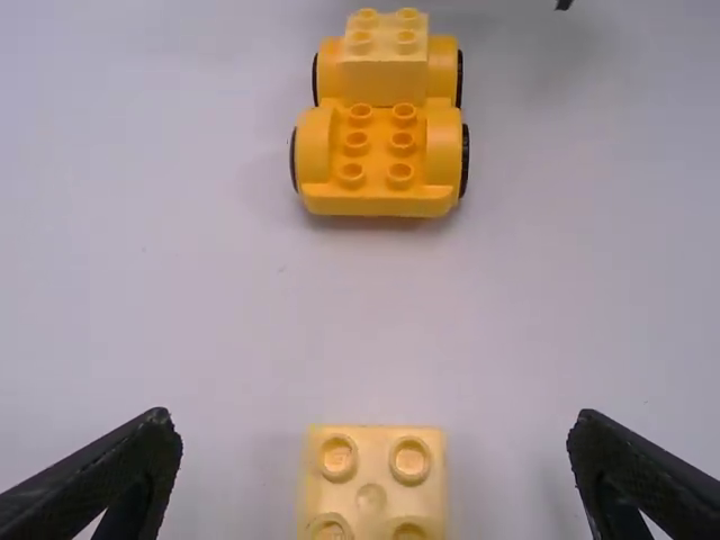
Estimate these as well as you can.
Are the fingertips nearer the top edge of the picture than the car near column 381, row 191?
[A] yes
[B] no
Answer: [B] no
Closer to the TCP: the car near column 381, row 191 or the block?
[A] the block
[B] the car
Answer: [A] the block
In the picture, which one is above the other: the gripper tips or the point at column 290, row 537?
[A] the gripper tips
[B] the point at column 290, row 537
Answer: [A] the gripper tips
